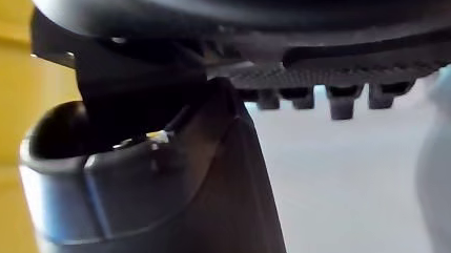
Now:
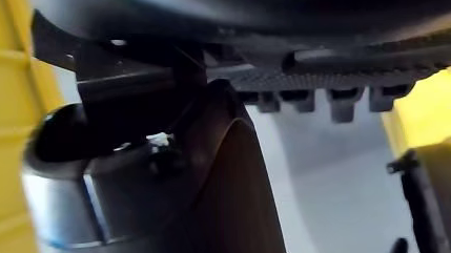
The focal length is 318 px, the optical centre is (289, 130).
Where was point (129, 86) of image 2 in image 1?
on the gripper
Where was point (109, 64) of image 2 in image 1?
on the gripper
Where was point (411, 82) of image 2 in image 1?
on the gripper
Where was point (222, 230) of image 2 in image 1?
on the gripper
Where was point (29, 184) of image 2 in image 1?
on the gripper
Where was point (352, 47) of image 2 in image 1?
on the gripper
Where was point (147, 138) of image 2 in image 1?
on the gripper
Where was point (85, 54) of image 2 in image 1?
on the gripper
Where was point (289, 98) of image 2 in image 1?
on the gripper
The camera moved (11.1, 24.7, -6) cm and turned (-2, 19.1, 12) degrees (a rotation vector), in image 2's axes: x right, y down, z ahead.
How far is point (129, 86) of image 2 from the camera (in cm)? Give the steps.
In image 1: it moves with the camera, so can't triangulate
Depth by eye ≈ 6.3 cm
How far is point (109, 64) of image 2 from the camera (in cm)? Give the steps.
In image 1: it moves with the camera, so can't triangulate
Depth by eye ≈ 6.5 cm
